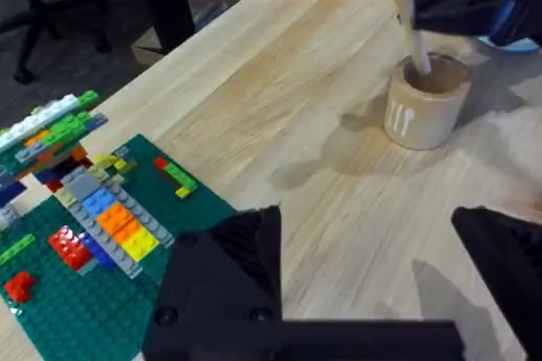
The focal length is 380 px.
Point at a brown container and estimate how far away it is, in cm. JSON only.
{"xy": [426, 98], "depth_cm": 28.3}
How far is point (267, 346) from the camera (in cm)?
9.8
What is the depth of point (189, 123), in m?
0.365
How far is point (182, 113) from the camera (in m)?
0.373
